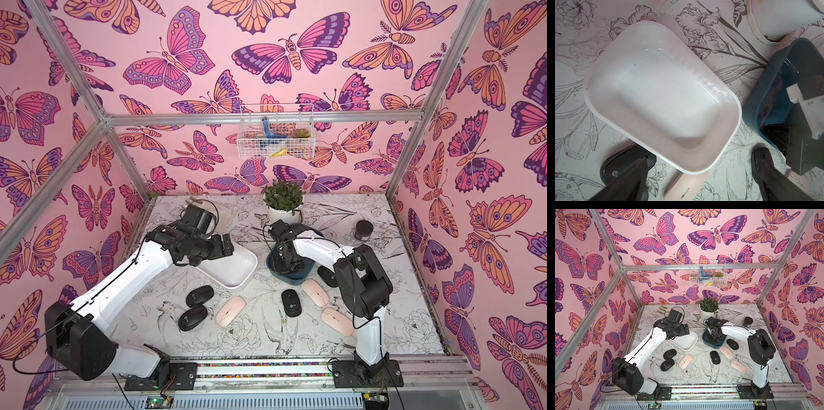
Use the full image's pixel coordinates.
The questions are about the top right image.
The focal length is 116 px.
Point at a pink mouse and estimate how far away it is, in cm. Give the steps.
Pixel: (685, 188)
Endpoints: (675, 179), (695, 195)
Size in pixels = √((695 - 675)² + (195 - 179)²) = 26 px
Real size ≈ 5.9 cm
Depth = focal length · real size / size in pixels = 116 · 5.9 / 26 = 26.3 cm
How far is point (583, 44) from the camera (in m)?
0.209
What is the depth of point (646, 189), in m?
0.240
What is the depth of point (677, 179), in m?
0.249
